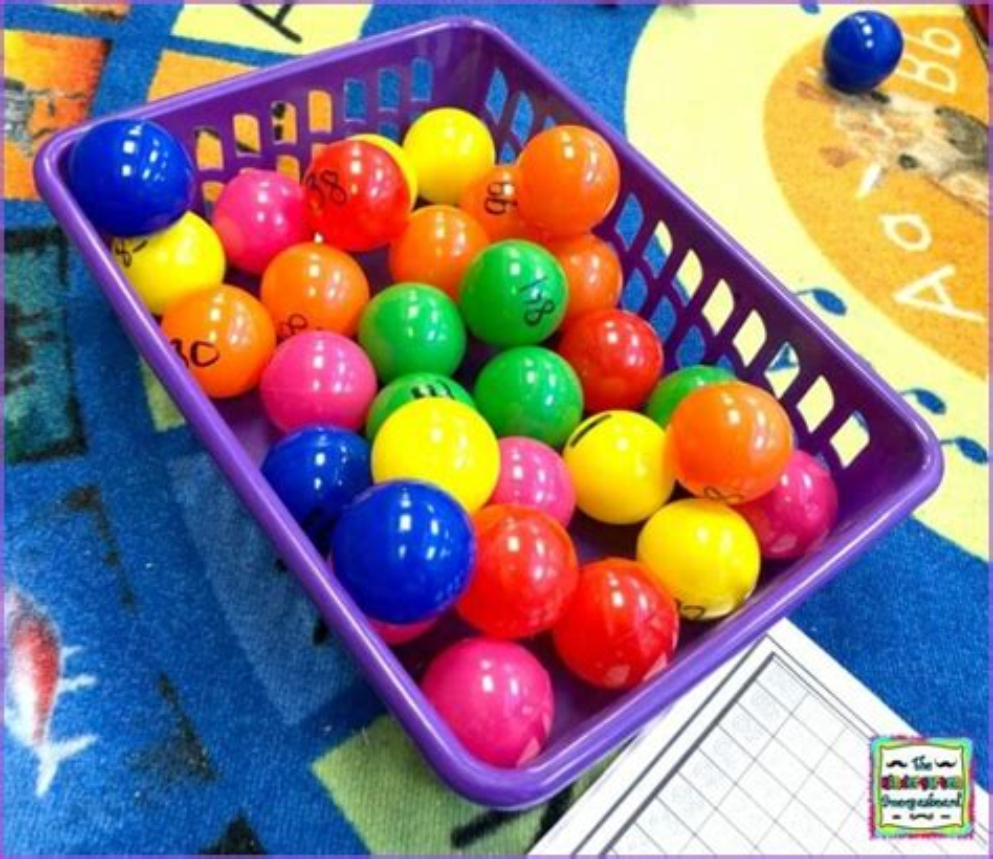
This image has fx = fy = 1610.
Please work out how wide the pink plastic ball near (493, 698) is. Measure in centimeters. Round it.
Approximately 6 centimeters.
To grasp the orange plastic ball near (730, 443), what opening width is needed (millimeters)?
Approximately 55 millimeters.
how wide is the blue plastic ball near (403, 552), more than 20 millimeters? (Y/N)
Y.
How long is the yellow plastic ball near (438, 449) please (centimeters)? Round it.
Approximately 6 centimeters.
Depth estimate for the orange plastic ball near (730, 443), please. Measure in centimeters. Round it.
Approximately 71 centimeters.
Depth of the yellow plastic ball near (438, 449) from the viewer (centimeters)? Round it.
Approximately 70 centimeters.
